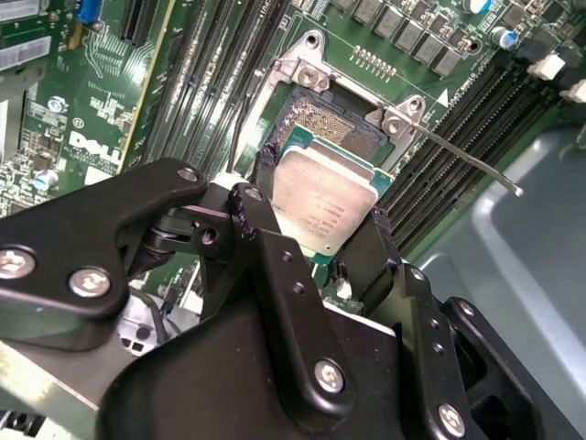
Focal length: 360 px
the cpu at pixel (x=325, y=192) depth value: 5.6 in
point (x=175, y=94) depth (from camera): 6.5 in
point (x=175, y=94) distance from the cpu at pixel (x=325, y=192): 3.3 in
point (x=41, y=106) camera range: 6.8 in
